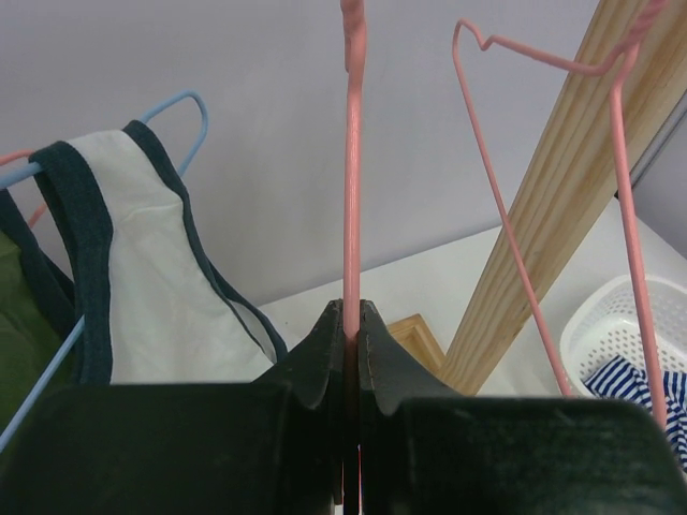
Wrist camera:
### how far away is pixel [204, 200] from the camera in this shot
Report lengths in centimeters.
48.0

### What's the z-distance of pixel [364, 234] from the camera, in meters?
0.635

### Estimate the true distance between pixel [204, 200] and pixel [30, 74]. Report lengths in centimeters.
19.1

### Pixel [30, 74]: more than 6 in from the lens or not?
Yes.

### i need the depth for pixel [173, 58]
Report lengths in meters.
0.360

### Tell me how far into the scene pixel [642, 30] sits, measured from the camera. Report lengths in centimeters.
15.6

